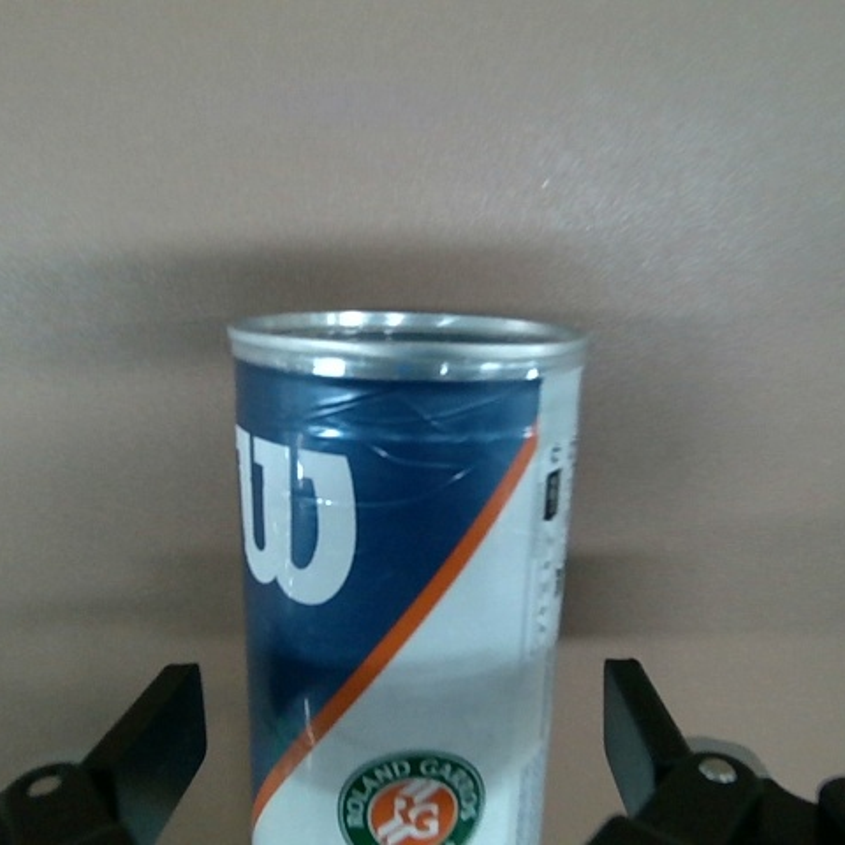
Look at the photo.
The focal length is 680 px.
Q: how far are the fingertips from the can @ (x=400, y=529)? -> 2.4 inches
